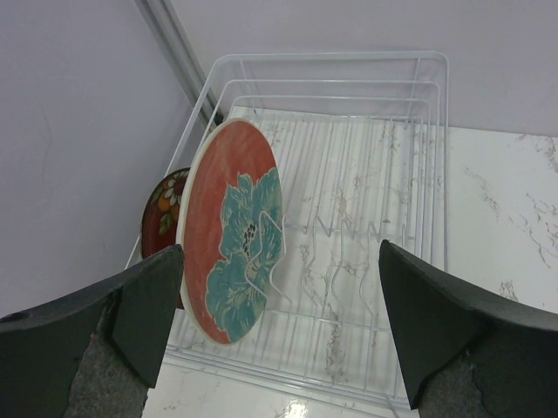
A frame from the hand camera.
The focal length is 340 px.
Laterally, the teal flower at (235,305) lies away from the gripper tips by 47 millimeters left.
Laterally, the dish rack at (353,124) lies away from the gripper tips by 111 millimeters right.
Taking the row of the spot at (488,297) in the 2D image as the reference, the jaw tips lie above it.
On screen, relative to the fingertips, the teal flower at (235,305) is lower.
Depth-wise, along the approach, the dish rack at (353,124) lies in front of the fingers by 364 millimeters.
